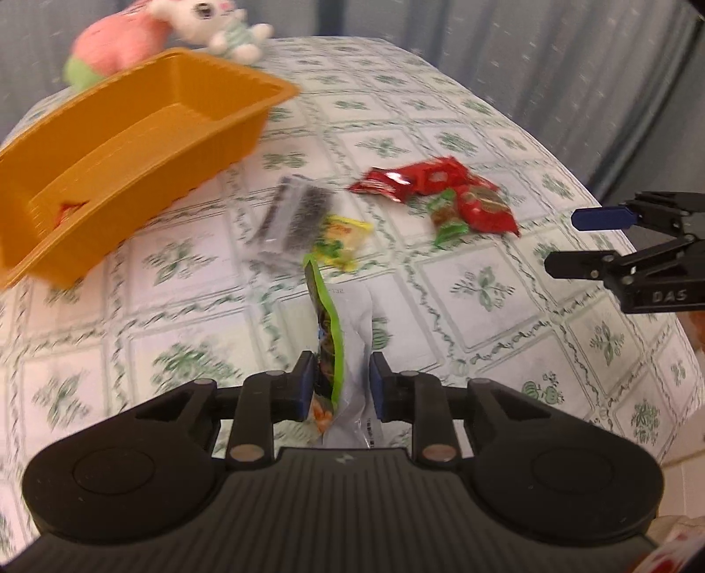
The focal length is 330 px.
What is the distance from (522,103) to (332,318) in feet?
3.21

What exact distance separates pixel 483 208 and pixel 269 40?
564 mm

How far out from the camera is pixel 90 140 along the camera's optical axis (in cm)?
25.3

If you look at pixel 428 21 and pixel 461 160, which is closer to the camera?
pixel 461 160

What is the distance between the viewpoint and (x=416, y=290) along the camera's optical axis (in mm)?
218

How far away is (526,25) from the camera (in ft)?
1.79

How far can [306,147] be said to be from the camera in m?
0.29

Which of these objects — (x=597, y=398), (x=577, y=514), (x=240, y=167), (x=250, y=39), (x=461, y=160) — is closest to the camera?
(x=577, y=514)

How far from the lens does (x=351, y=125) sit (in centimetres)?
32.7

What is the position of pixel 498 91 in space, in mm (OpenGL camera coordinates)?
(429, 523, -734)

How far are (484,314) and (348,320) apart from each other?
0.11 meters

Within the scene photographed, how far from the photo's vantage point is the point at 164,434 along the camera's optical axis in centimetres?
6.0

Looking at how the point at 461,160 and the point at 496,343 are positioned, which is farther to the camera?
the point at 461,160

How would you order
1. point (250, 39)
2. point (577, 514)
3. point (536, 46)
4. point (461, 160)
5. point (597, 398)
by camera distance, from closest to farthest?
point (577, 514), point (597, 398), point (461, 160), point (250, 39), point (536, 46)

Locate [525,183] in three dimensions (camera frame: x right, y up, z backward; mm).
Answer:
(203, 108, -318)

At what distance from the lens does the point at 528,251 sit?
0.26m

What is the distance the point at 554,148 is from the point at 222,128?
1.21 metres

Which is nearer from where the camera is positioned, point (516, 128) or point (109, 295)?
point (109, 295)

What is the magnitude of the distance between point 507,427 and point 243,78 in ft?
1.05

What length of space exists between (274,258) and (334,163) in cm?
13.0

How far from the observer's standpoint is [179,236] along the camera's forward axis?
0.22 meters

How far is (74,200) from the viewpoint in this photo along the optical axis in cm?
22.4

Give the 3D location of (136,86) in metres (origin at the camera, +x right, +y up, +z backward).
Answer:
(-0.232, 0.216, -0.266)
